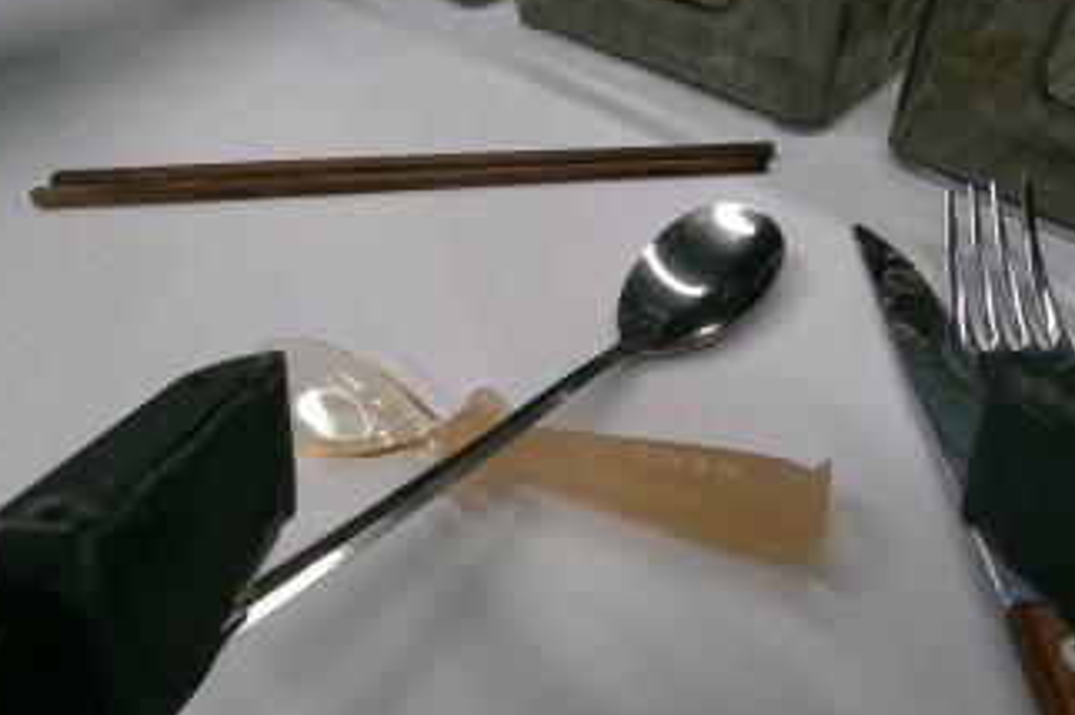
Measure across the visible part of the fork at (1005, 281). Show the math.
Physical size: about 2.4 cm
Edges: (949, 297), (1042, 271)
Size in pixels = sqrt((1042 - 949)^2 + (297 - 271)^2) = 97 px
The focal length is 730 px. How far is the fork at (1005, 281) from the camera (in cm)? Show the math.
Depth = focal length * physical size / size in pixels = 730 * 2.4 / 97 = 18.1 cm
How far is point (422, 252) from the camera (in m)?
0.213
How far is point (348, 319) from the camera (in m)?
0.197
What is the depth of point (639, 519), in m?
0.146
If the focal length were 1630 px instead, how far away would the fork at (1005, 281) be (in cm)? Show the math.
Depth = focal length * physical size / size in pixels = 1630 * 2.4 / 97 = 40.3 cm
